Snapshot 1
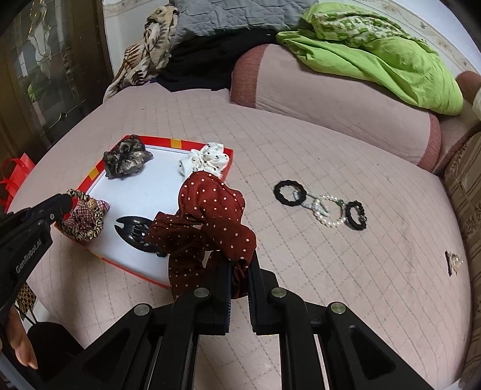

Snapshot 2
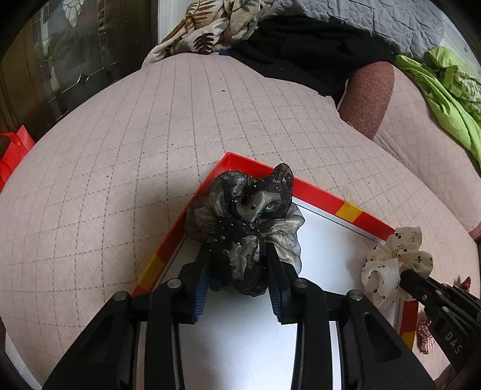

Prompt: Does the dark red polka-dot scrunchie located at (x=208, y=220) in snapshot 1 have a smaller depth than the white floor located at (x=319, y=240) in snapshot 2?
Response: yes

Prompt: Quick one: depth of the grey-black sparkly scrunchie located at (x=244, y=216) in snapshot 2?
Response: 0.114 meters

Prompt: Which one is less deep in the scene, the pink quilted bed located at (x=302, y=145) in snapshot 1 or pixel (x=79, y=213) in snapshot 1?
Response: pixel (x=79, y=213) in snapshot 1

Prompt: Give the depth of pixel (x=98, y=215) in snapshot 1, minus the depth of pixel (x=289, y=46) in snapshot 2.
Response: -0.151 meters

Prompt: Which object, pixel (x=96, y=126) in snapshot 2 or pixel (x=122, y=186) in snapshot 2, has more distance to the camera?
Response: pixel (x=96, y=126) in snapshot 2

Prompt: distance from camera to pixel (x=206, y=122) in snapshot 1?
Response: 0.483 meters

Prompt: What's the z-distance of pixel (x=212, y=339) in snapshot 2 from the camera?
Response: 0.105 meters

